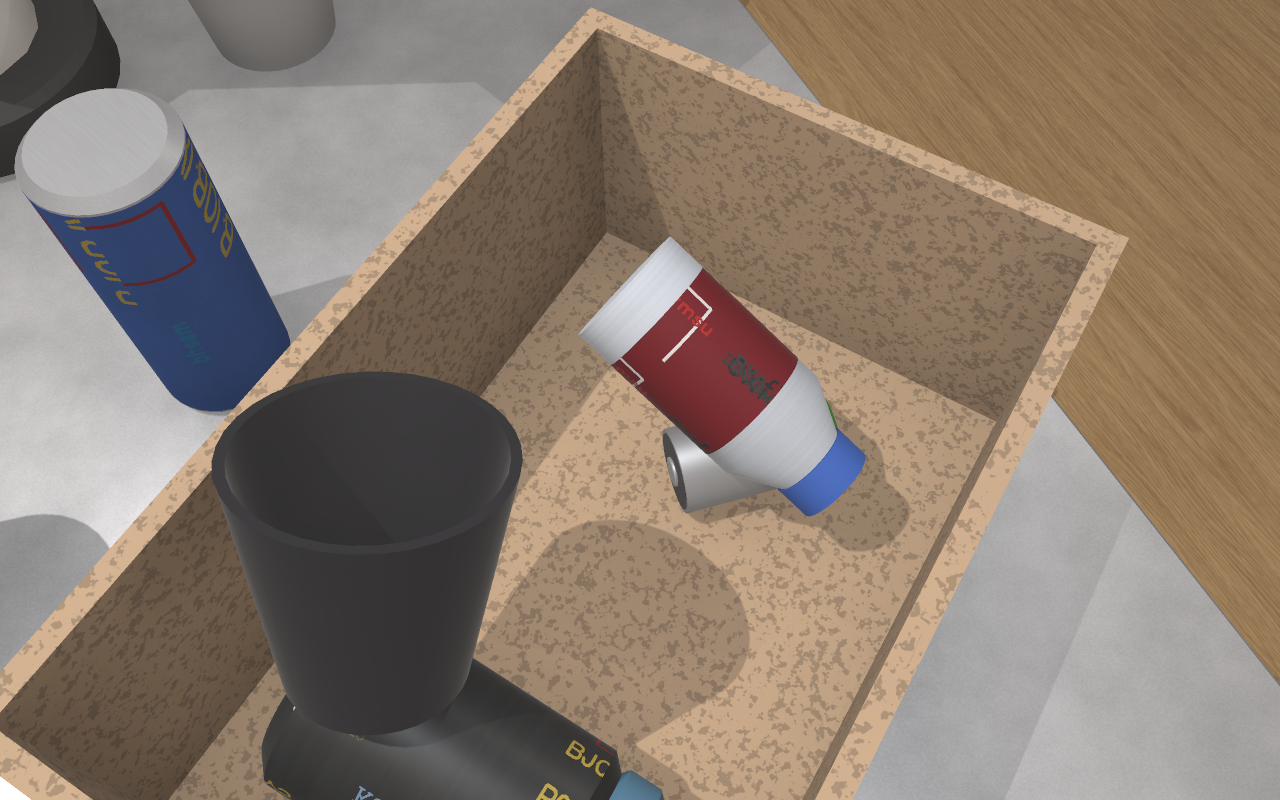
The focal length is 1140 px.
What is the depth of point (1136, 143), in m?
1.477
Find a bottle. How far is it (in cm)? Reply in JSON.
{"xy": [724, 379], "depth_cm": 37.2}
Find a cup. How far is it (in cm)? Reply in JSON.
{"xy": [364, 488], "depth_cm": 33.1}
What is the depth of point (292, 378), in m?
0.334
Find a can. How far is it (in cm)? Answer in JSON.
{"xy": [153, 241], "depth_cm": 37.0}
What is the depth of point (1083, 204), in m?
1.428
